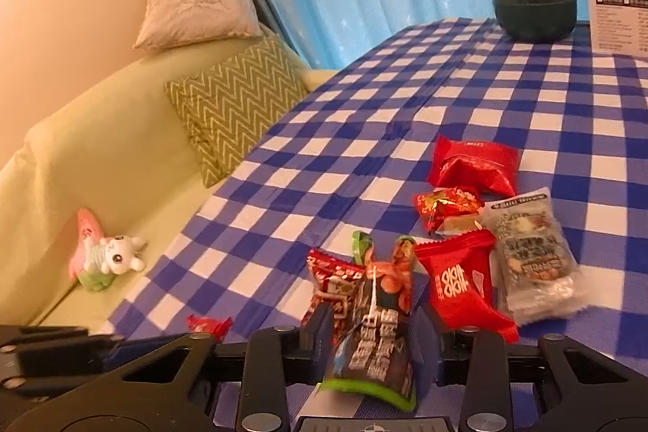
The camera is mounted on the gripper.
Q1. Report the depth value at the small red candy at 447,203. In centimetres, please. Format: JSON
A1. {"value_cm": 24.5}

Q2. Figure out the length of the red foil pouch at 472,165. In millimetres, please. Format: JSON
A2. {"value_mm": 62}

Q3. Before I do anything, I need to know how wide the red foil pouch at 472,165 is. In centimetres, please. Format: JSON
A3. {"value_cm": 3.7}

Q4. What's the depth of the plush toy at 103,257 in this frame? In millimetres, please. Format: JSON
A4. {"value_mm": 889}

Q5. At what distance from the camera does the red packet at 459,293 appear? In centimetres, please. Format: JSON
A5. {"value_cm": 17.9}

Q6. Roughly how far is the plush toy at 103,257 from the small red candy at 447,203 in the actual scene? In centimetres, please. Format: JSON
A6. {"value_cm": 104.0}

